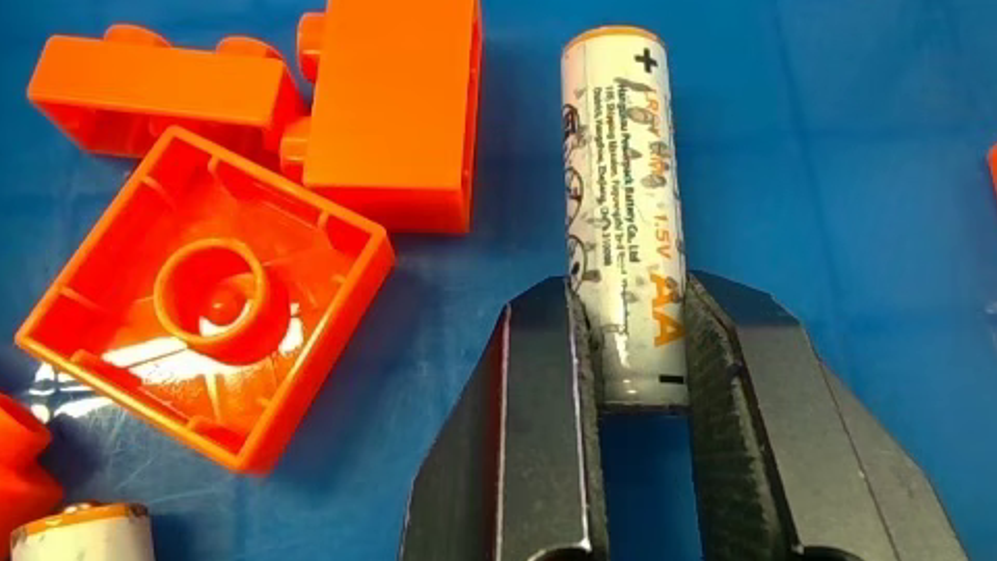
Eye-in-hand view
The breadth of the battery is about 1.4 centimeters.
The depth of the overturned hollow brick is 10.5 centimeters.
